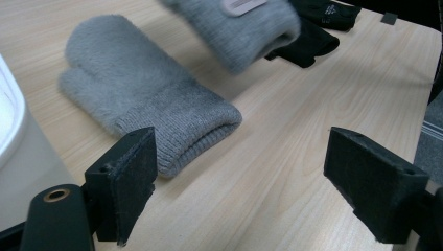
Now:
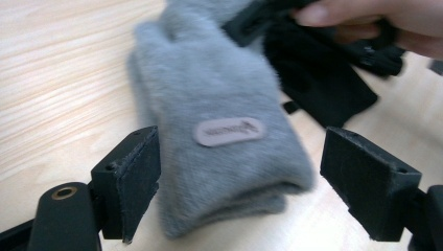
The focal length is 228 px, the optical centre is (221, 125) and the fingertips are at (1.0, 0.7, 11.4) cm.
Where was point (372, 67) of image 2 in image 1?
[331, 24]
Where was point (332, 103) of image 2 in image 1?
[301, 46]
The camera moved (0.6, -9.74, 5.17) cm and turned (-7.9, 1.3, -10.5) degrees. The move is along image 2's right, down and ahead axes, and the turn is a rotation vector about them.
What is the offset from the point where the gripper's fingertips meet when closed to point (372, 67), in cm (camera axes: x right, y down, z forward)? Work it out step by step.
In image 1: (331, 24)
Lens distortion: small
With the camera's turn undone = (331, 24) rotated by (7.9, -1.3, 10.5) degrees = (352, 9)
Disparity in y = 9 - 67 = -58 px
Pixels from centre = 9 - 125 = -116 px
Depth = (focal length · move down - pixels from centre · move ahead) / disparity = (228 · (-9.74) - (-116) · 5.17) / (-58) = (-2220.72 - (-599.72)) / (-58) = -1621 / (-58) = 27.9 cm
Right of the camera ≈ 18.7 cm
Down from the camera ≈ -7.2 cm
From the fingertips = (right, down, depth) - fingertips = (18.7, -7.2, 27.9) - (1.0, 0.7, 11.4) = (17.7, -7.9, 16.5) cm
Between the fingers? no
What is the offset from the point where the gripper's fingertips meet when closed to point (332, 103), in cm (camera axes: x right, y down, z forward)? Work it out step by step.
In image 1: (301, 46)
Lens distortion: small
With the camera's turn undone = (301, 46) rotated by (7.9, -1.3, 10.5) degrees = (316, 27)
Disparity in y = 27 - 103 = -76 px
Pixels from centre = 27 - 125 = -98 px
Depth = (focal length · move down - pixels from centre · move ahead) / disparity = (228 · (-9.74) - (-98) · 5.17) / (-76) = (-2220.72 - (-506.66)) / (-76) = -1714.06 / (-76) = 22.6 cm
Right of the camera ≈ 11.1 cm
Down from the camera ≈ -2.3 cm
From the fingertips = (right, down, depth) - fingertips = (11.1, -2.3, 22.6) - (1.0, 0.7, 11.4) = (10.1, -3.0, 11.2) cm
Between the fingers? no
